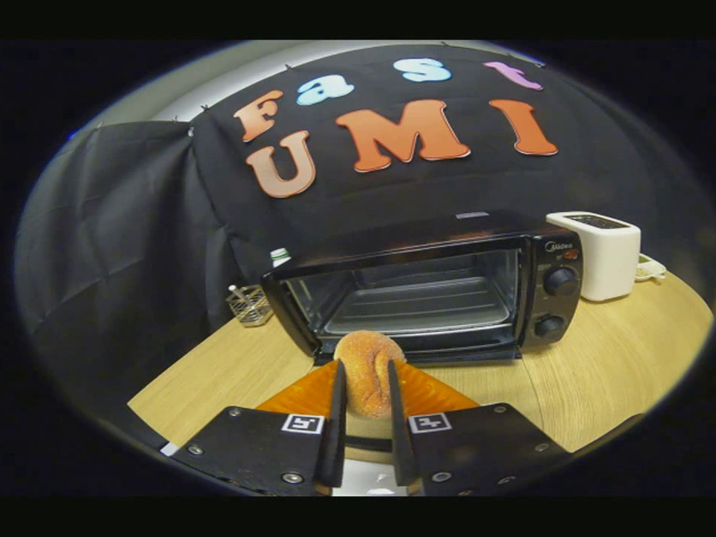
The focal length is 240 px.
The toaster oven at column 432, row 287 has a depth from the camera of 36.9 centimeters.
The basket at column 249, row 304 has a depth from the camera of 51.1 centimeters.
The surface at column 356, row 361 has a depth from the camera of 14.2 centimeters.
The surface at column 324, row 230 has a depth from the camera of 81.2 centimeters.
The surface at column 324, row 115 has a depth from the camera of 62.4 centimeters.
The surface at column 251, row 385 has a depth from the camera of 31.9 centimeters.
